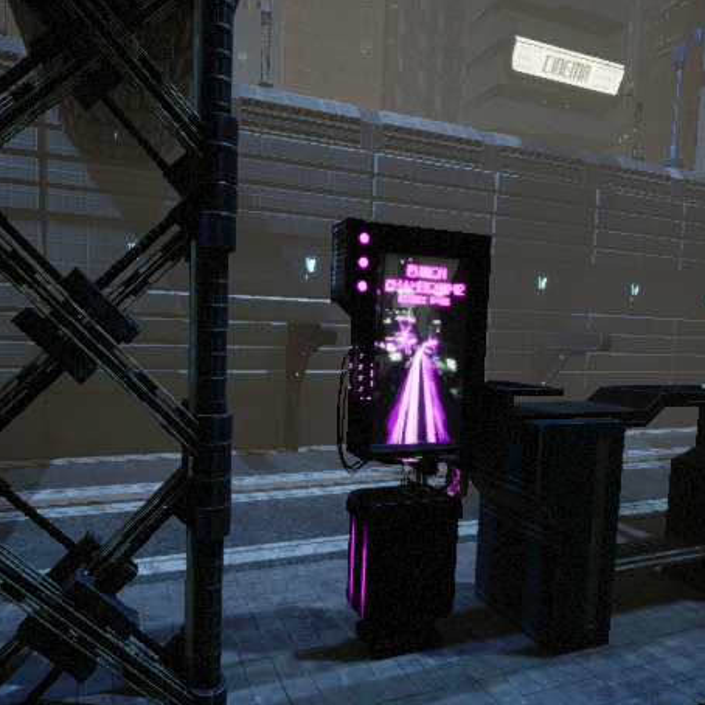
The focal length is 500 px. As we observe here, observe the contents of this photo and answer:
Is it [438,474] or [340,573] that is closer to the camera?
[340,573]

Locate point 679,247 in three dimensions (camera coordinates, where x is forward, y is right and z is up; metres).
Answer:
(28.49, 16.90, 5.43)

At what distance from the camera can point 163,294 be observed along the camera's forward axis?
56.5 ft

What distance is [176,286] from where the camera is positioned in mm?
17605

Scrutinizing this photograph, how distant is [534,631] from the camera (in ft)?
25.4

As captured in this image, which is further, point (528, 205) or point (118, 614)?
point (528, 205)

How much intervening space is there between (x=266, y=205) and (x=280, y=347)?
537 centimetres

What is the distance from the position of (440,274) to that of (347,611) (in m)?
5.63

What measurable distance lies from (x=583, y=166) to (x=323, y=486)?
68.3 ft

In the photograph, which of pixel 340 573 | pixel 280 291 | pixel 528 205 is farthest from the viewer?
pixel 528 205

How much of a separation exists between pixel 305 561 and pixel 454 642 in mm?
3354

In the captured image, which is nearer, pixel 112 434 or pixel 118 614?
pixel 118 614

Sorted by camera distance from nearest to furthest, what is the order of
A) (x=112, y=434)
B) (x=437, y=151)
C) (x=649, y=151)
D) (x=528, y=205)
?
(x=112, y=434) → (x=437, y=151) → (x=528, y=205) → (x=649, y=151)

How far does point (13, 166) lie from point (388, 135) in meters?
14.2

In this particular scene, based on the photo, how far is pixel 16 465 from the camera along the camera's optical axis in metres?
15.0

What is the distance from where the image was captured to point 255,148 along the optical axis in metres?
18.4

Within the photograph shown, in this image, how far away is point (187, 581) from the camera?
226 inches

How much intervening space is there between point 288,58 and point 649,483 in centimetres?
5948

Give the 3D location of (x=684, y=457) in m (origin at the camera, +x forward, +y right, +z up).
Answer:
(10.42, 6.36, -2.07)

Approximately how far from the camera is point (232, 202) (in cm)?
496

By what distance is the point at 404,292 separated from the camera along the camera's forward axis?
278 inches

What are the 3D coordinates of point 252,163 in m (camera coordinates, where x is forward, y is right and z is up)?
(18.41, -3.83, 6.98)

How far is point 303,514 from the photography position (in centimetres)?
1236
